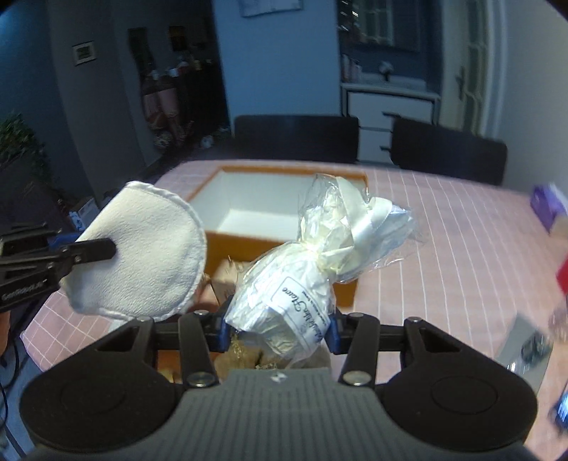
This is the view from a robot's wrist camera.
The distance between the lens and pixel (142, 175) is 249.5 cm.
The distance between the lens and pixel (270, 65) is 168.0 cm.
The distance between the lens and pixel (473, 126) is 123.6 cm.
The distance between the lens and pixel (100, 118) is 189.1 cm.
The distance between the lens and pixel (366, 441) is 3.7 cm.
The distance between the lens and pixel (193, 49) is 287.0 cm.
